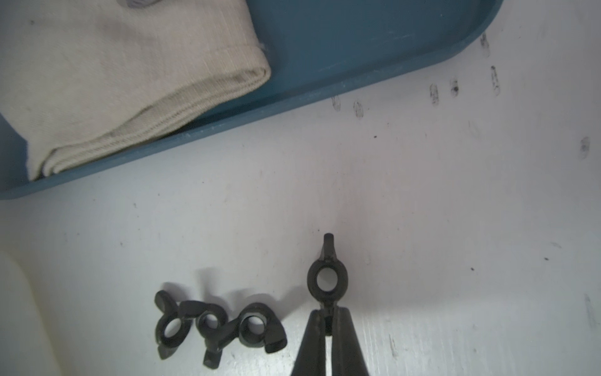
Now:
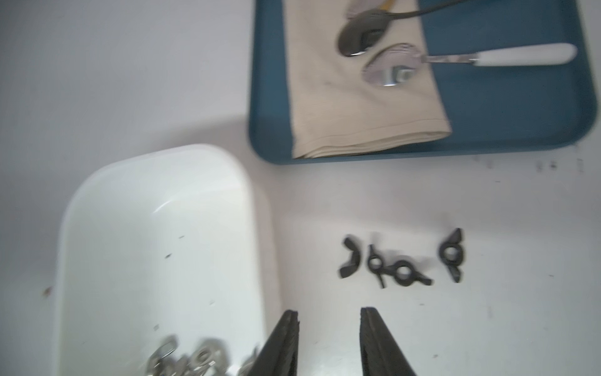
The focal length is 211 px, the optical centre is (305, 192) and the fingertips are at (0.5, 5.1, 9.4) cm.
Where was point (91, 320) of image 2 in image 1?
out of view
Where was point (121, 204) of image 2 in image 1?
out of view
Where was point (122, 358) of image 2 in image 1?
out of view
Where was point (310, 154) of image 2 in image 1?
[47, 169]
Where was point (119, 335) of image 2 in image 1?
out of view
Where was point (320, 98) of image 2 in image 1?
[26, 55]
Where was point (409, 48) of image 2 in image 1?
out of view
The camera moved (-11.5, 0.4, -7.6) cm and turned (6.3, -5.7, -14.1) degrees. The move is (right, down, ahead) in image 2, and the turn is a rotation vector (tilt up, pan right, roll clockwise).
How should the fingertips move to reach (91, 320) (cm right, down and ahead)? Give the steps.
Match in image 1: out of view, so can't triangulate
Depth ≈ 17.4 cm
Right of the camera ≈ -17.8 cm
Down from the camera ≈ 9.8 cm
From the fingertips = (right, down, depth) − fingertips = (-17.8, 9.8, 17.4) − (0.5, 5.1, 9.4) = (-18.3, 4.7, 8.0) cm
Between the fingers? no
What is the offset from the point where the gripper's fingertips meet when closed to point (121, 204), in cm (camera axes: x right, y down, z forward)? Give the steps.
Match in image 1: out of view, so can't triangulate
Depth ≈ 19.9 cm
Right of the camera ≈ -17.5 cm
Down from the camera ≈ 1.0 cm
From the fingertips = (right, down, depth) − fingertips = (-17.5, 1.0, 19.9) − (0.5, 5.1, 9.4) = (-18.0, -4.1, 10.5) cm
Between the fingers? no
